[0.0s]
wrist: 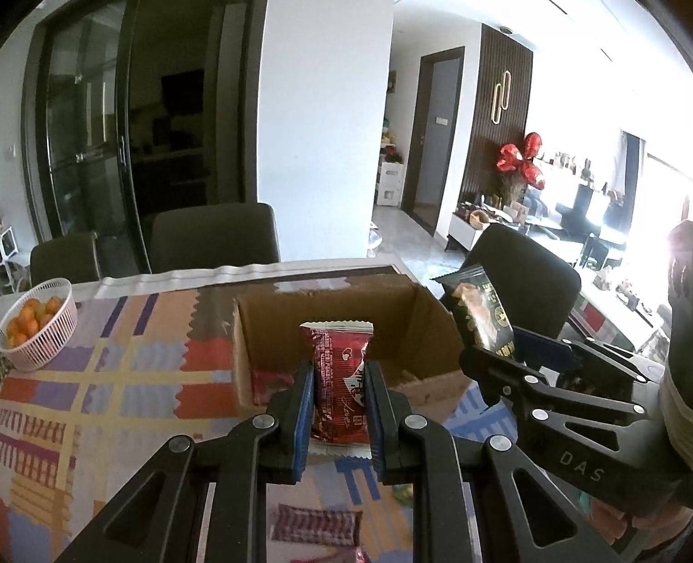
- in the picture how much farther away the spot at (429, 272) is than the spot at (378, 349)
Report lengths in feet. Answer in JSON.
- {"estimate_ft": 6.0}
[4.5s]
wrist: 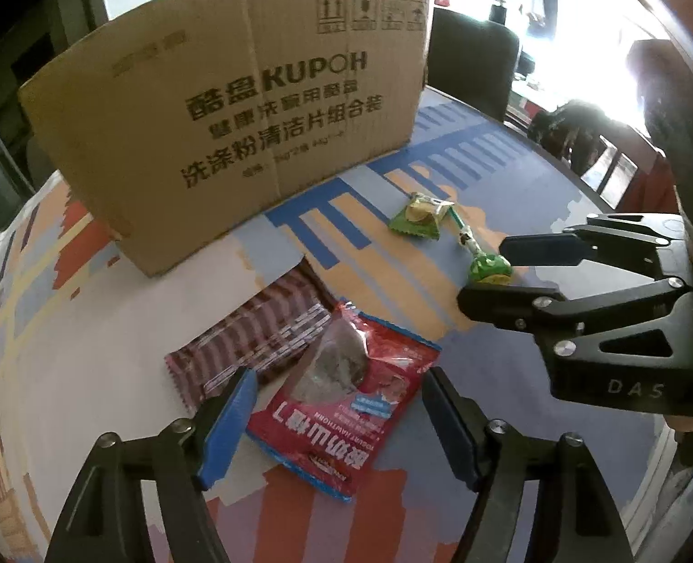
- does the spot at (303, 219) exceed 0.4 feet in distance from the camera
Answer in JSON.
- {"estimate": true}
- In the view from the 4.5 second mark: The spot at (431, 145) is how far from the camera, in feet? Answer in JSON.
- {"estimate_ft": 0.7}
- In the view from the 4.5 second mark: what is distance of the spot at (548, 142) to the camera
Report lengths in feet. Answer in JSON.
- {"estimate_ft": 1.3}
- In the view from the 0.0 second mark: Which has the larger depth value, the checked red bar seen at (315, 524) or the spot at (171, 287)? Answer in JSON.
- {"estimate": "spot at (171, 287)"}
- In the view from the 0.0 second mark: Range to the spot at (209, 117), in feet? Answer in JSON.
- {"estimate_ft": 3.9}
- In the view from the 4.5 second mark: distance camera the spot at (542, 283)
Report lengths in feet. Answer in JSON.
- {"estimate_ft": 0.5}
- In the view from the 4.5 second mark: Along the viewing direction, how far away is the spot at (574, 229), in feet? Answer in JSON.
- {"estimate_ft": 0.4}
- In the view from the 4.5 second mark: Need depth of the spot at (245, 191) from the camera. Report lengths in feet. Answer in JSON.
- {"estimate_ft": 0.5}
